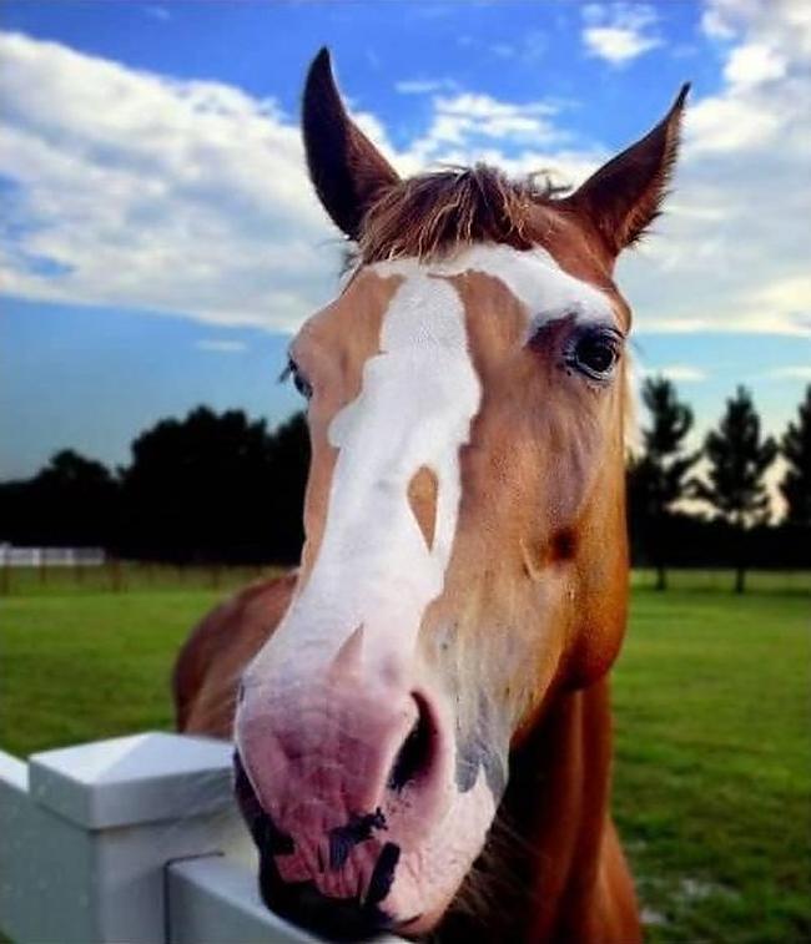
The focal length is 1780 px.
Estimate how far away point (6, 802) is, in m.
1.426
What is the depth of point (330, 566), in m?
1.075
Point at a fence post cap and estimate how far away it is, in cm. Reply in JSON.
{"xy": [134, 778], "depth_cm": 122.5}
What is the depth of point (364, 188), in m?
1.454
